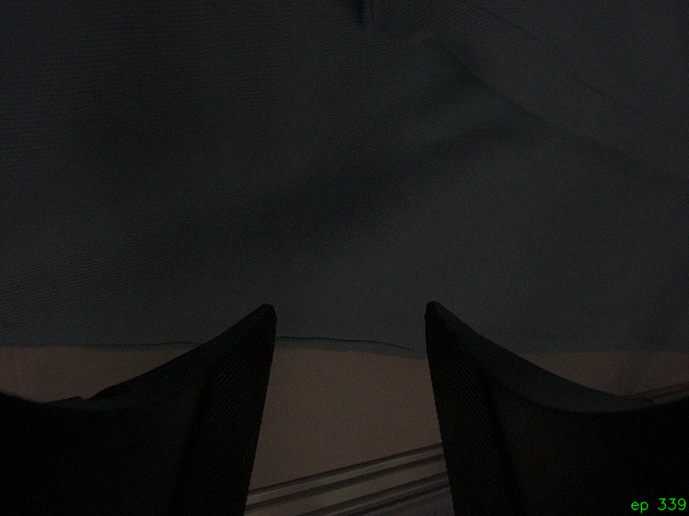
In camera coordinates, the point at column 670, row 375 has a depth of 0.61 m.
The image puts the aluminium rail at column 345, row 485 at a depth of 0.35 m.
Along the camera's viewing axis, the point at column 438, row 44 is 0.20 m out.
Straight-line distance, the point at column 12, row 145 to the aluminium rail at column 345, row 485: 0.32 m.
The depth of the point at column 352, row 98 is 0.19 m.
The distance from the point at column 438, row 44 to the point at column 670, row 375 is 0.65 m.
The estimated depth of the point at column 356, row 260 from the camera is 0.24 m.
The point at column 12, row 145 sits 0.15 m from the camera.
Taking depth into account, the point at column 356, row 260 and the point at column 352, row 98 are 0.09 m apart.
